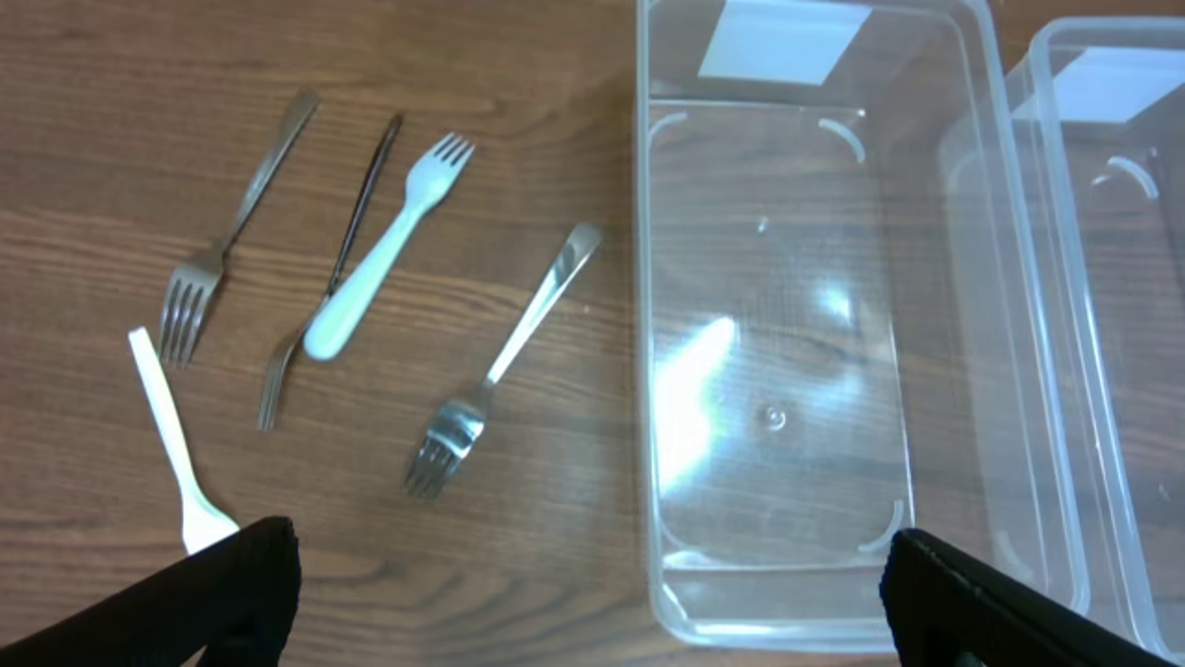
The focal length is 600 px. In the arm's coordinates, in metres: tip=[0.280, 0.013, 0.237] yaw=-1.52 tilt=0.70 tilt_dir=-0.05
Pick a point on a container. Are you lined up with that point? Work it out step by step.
Container: at (848, 386)
Going straight down, the gripper lands at: (551, 499)
Error right in the image ≈ 0.177 m
Error up in the image ≈ 0.067 m
Image right, in the arm's axes = (cos(yaw), sin(yaw)) = (cos(-1.52), sin(-1.52)) = (0.051, -0.999)
Image up, in the arm's axes = (-sin(yaw), cos(yaw)) = (0.999, 0.051)
Move = error right × image right + error up × image up = 0.177 × (0.051, -0.999) + 0.067 × (0.999, 0.051) = (0.076, -0.173) m
New position = tip + move = (0.280, 0.013) + (0.076, -0.173) = (0.356, -0.160) m
Length of the move = √(0.076² + (-0.173)²) = 0.189 m
Lined up (within 0.02 m)? 0.189 ≥ 0.02, so no
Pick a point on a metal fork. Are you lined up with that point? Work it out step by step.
Metal fork: at (195, 278)
Going straight down, the gripper lands at: (551, 499)
Error right in the image ≈ -0.203 m
Error up in the image ≈ 0.116 m
Image right, in the arm's axes = (cos(yaw), sin(yaw)) = (cos(-1.52), sin(-1.52)) = (0.051, -0.999)
Image up, in the arm's axes = (-sin(yaw), cos(yaw)) = (0.999, 0.051)
Move = error right × image right + error up × image up = -0.203 × (0.051, -0.999) + 0.116 × (0.999, 0.051) = (0.106, 0.209) m
New position = tip + move = (0.280, 0.013) + (0.106, 0.209) = (0.386, 0.222) m
Length of the move = √(0.106² + 0.209²) = 0.234 m
Lined up (within 0.02 m)? 0.234 ≥ 0.02, so no
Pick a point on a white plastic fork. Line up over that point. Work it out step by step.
White plastic fork: at (437, 167)
Going straight down, the gripper lands at: (551, 499)
Error right in the image ≈ -0.074 m
Error up in the image ≈ 0.192 m
Image right, in the arm's axes = (cos(yaw), sin(yaw)) = (cos(-1.52), sin(-1.52)) = (0.051, -0.999)
Image up, in the arm's axes = (-sin(yaw), cos(yaw)) = (0.999, 0.051)
Move = error right × image right + error up × image up = -0.074 × (0.051, -0.999) + 0.192 × (0.999, 0.051) = (0.188, 0.084) m
New position = tip + move = (0.280, 0.013) + (0.188, 0.084) = (0.468, 0.097) m
Length of the move = √(0.188² + 0.084²) = 0.206 m
Lined up before the move (within 0.02 m)? 0.206 ≥ 0.02, so no
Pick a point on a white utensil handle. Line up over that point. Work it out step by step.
White utensil handle: at (339, 315)
Going straight down, the gripper lands at: (551, 499)
Error right in the image ≈ -0.123 m
Error up in the image ≈ 0.098 m
Image right, in the arm's axes = (cos(yaw), sin(yaw)) = (cos(-1.52), sin(-1.52)) = (0.051, -0.999)
Image up, in the arm's axes = (-sin(yaw), cos(yaw)) = (0.999, 0.051)
Move = error right × image right + error up × image up = -0.123 × (0.051, -0.999) + 0.098 × (0.999, 0.051) = (0.092, 0.128) m
New position = tip + move = (0.280, 0.013) + (0.092, 0.128) = (0.372, 0.141) m
Length of the move = √(0.092² + 0.128²) = 0.158 m
Lined up before the move (within 0.02 m)? 0.158 ≥ 0.02, so no
